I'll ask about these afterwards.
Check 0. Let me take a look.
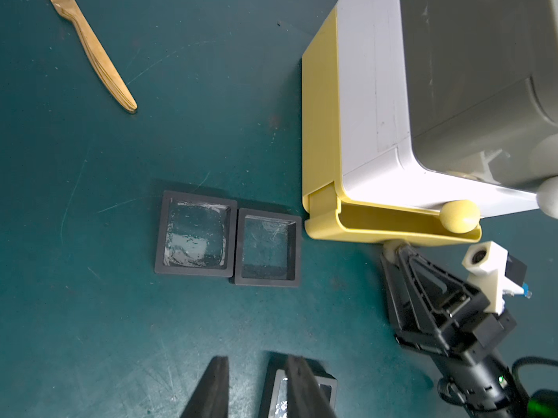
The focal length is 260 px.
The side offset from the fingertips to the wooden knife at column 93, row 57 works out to 15 cm to the left.
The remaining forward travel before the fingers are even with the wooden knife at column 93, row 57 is 22 cm.
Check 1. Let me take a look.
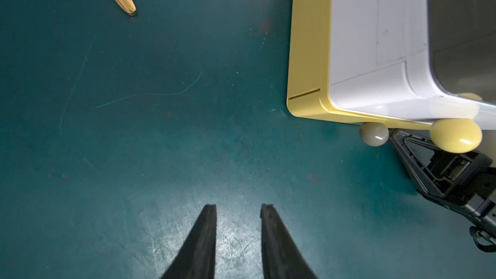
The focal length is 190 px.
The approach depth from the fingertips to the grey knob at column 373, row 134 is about 12 cm.
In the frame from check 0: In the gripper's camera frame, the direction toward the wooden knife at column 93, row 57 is up.
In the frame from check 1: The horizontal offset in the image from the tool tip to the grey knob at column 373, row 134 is 16 cm to the right.
